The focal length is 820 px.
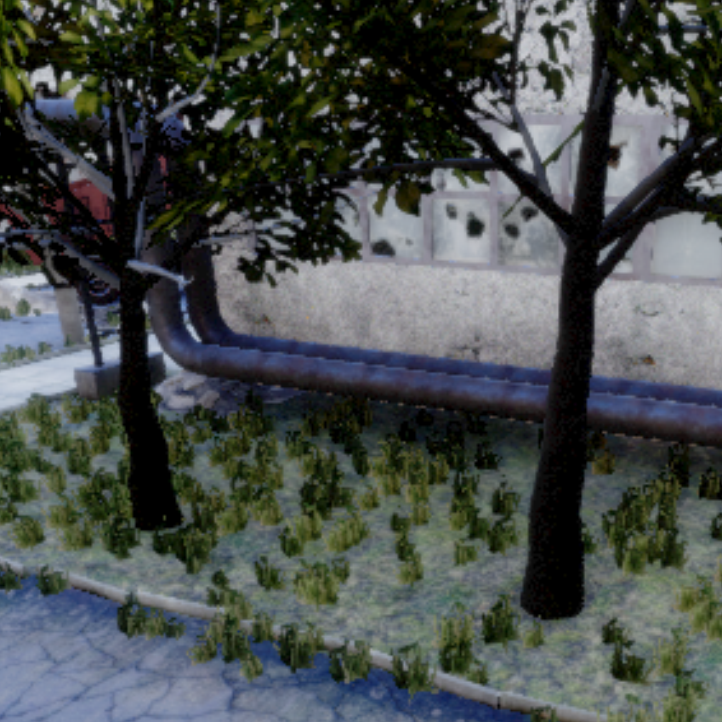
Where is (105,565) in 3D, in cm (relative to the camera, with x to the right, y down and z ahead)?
(-302, 255, 1044)

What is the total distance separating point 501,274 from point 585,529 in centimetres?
563

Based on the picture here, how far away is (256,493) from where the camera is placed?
11608 millimetres

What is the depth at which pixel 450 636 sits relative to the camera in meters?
7.83

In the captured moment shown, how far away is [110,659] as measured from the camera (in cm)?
838

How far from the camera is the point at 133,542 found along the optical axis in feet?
35.6

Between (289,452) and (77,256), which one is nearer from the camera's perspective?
(77,256)

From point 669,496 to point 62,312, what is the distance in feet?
54.4

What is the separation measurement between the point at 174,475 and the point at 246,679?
4904 mm

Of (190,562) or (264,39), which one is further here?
(190,562)

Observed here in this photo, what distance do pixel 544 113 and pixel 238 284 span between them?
7327 mm

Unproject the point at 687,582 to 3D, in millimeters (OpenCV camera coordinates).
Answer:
(3817, 2585, 8801)

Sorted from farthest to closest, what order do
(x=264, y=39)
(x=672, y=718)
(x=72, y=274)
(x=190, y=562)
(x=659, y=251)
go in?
1. (x=659, y=251)
2. (x=190, y=562)
3. (x=72, y=274)
4. (x=672, y=718)
5. (x=264, y=39)

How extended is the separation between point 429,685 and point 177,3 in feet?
21.5

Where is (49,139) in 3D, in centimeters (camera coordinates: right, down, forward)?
(-327, -231, 1036)

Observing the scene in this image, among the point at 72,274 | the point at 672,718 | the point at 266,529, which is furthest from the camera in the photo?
the point at 266,529

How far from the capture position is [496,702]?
6.93 m

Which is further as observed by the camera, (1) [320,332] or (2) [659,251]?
(1) [320,332]

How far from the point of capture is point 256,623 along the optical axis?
835 cm

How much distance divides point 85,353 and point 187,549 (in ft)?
41.6

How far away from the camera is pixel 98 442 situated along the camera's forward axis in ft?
46.9

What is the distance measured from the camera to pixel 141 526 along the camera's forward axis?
11.3 metres

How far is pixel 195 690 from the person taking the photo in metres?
7.72
